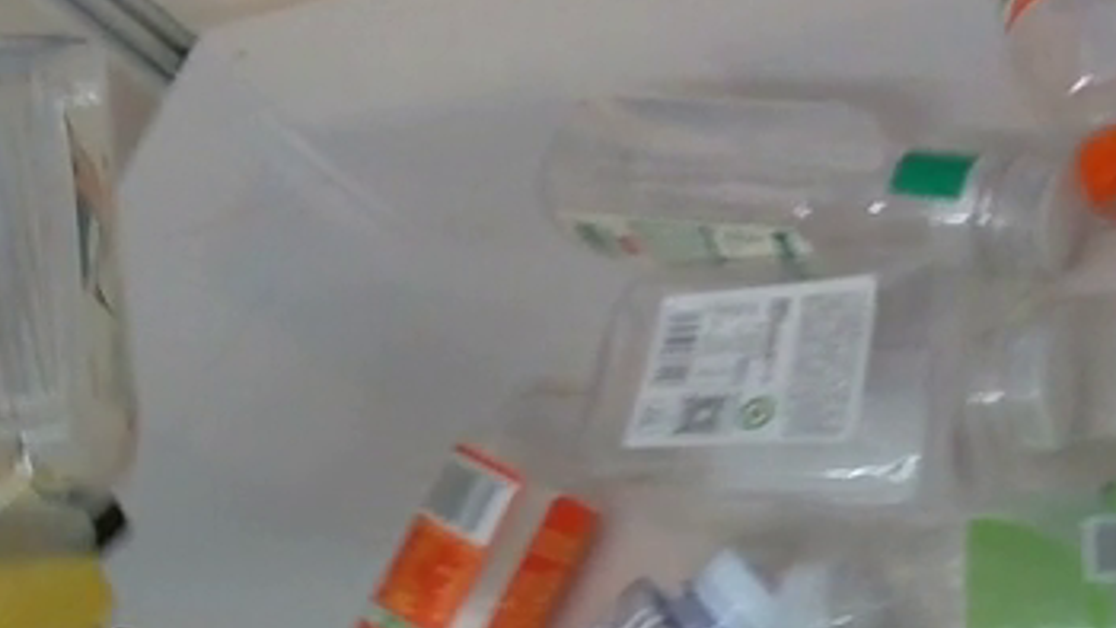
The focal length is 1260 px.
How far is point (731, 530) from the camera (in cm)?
44.2
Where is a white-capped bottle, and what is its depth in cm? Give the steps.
Pixel: (661, 180)
Endpoints: (540, 178), (1079, 189)
Apparent size = √((1079 - 540)² + (189 - 178)²) = 539 px
Real size ≈ 20.7 cm
Depth = focal length · real size / apparent size = 1260 · 20.7 / 539 = 48.4 cm
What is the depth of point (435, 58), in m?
0.709
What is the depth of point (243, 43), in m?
0.835
